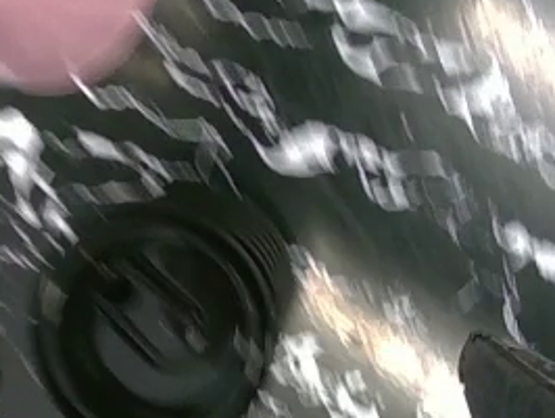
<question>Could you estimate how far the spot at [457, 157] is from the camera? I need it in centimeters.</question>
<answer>35.3 cm.</answer>
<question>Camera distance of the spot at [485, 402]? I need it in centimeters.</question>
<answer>13.9 cm.</answer>
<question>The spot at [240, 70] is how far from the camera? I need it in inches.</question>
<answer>14.1 in.</answer>
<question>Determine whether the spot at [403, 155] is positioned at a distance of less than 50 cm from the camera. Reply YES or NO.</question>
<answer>YES.</answer>
